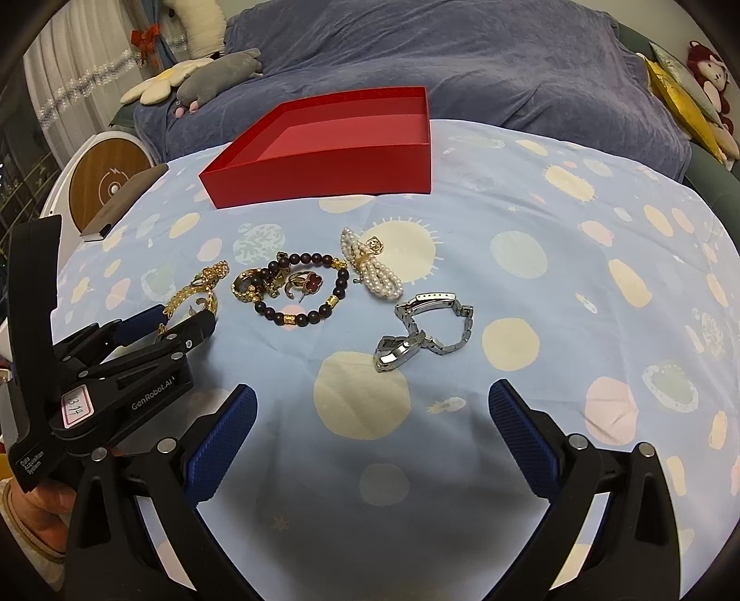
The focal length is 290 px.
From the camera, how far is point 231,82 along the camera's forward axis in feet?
2.813

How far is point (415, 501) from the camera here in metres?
0.110

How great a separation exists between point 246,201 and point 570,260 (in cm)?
31.3

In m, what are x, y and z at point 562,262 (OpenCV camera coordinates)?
(0.146, -0.029, 0.180)

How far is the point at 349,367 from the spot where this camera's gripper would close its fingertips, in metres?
0.030

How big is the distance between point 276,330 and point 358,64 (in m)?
1.023

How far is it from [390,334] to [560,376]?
0.105 m

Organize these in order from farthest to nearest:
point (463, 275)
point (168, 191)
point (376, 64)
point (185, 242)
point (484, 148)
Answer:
1. point (376, 64)
2. point (168, 191)
3. point (484, 148)
4. point (185, 242)
5. point (463, 275)

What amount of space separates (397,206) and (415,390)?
15.8cm

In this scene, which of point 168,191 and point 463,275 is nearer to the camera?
point 463,275

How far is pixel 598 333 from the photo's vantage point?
0.464 ft

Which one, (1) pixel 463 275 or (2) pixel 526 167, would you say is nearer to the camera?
(1) pixel 463 275

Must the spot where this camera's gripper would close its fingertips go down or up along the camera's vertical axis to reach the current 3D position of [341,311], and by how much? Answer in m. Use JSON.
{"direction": "up", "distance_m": 0.029}

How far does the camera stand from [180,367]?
11.6cm

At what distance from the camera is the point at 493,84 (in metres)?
0.575

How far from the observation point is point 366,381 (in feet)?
0.493

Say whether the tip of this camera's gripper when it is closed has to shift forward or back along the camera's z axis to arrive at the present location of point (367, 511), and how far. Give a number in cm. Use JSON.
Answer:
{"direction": "back", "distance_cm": 2.0}

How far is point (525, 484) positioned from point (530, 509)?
1.5cm

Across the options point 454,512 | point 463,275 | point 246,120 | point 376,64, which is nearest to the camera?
point 454,512

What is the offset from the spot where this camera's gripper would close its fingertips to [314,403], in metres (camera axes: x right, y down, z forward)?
(-0.032, 0.020, 0.017)

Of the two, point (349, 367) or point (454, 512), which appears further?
point (349, 367)

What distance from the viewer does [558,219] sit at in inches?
8.14

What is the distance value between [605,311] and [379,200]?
0.680 ft

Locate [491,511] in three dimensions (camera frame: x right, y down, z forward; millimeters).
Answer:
(58, 101, 99)

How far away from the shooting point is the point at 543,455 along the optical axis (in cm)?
6.3

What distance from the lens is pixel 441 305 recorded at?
0.565 ft

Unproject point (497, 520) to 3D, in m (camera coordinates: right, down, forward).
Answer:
(0.061, 0.106, 0.096)
